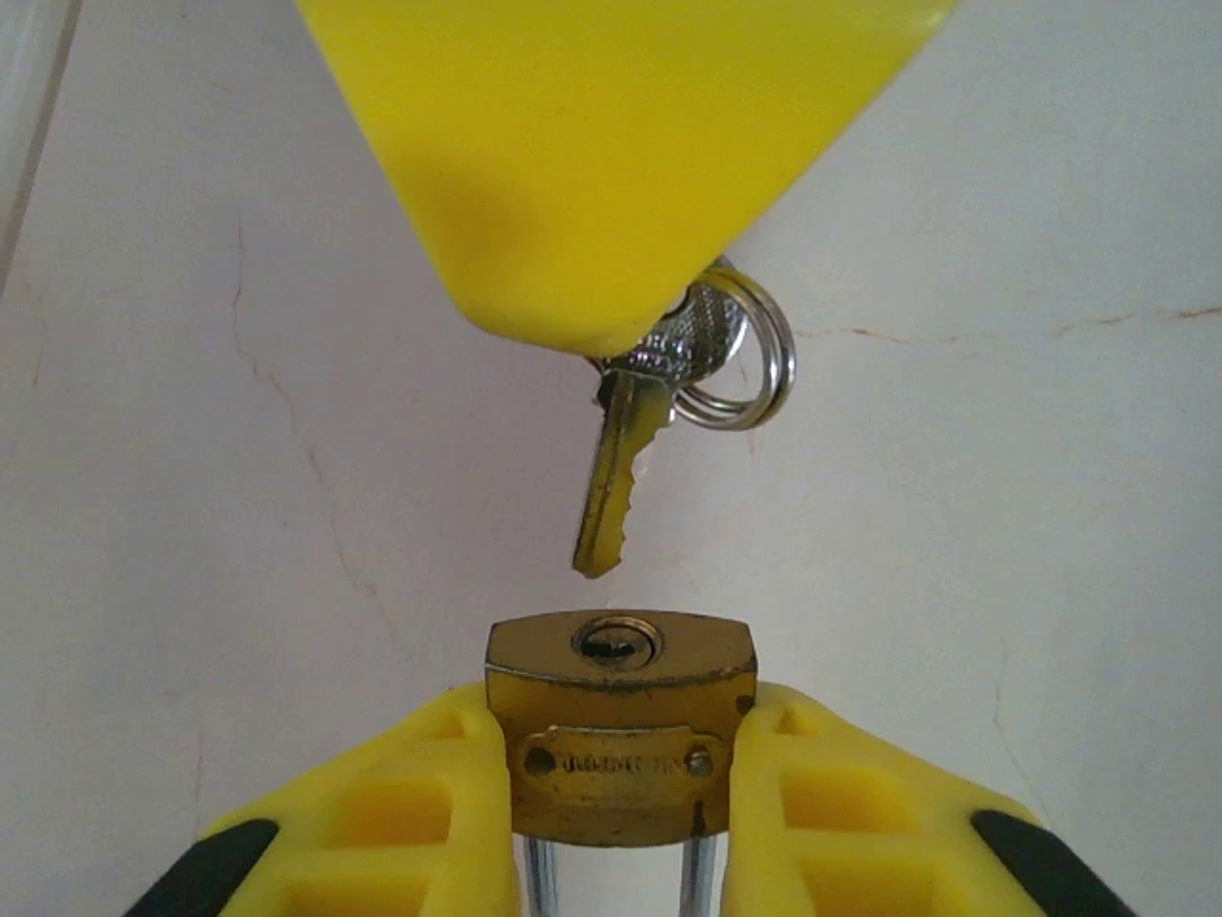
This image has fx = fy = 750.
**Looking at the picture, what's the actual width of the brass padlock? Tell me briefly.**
Best guess: 0.026 m.

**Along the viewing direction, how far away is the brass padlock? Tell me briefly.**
Around 0.078 m.

